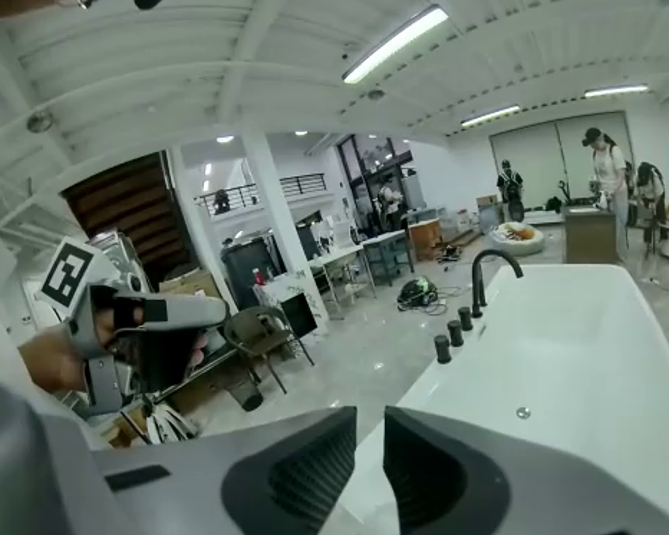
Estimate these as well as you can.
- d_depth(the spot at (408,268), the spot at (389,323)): 5.9 ft
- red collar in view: no
